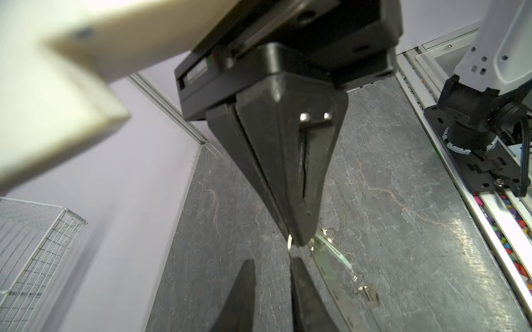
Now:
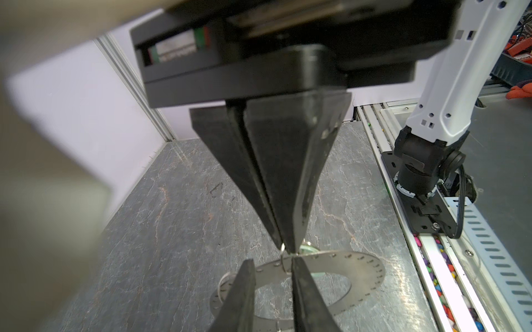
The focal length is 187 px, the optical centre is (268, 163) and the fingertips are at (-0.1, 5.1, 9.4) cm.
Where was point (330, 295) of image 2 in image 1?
[388, 265]
